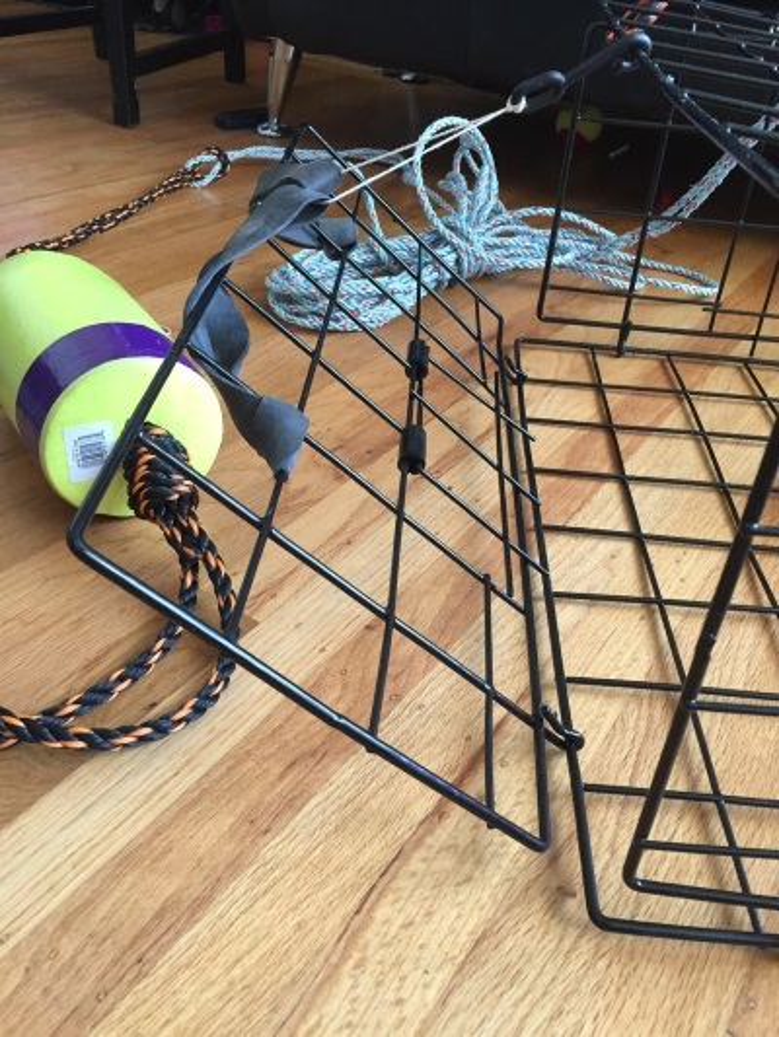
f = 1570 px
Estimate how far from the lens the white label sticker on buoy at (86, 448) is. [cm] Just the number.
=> 104.3
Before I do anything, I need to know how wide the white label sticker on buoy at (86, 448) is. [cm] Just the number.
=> 3.2
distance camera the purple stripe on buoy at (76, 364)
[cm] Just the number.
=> 103.1
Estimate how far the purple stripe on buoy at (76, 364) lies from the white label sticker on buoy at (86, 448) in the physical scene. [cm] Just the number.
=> 5.6
